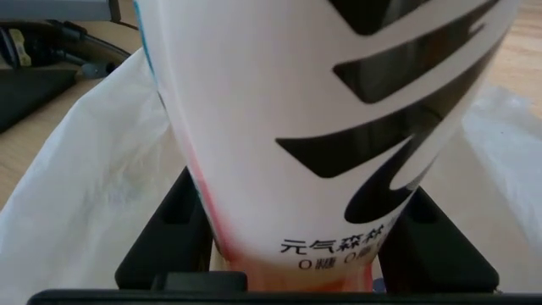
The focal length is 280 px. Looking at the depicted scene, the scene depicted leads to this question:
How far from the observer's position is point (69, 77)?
37.4 cm

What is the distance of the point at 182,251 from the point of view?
0.234ft

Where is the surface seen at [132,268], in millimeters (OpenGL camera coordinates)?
(-33, -28, -67)

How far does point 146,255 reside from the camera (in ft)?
0.231

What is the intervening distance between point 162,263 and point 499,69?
1.194 ft

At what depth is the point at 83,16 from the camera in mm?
252

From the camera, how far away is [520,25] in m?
0.261

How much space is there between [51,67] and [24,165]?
0.847ft

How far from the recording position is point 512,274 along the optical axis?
0.486 feet

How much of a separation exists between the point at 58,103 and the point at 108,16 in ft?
0.508

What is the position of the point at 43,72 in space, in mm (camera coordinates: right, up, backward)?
(-313, 114, -382)

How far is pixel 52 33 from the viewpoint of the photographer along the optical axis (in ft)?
1.359

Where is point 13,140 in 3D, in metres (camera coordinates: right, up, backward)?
(-0.257, 0.014, -0.278)

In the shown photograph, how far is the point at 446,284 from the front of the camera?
64mm

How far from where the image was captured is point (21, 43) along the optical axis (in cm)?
40.9
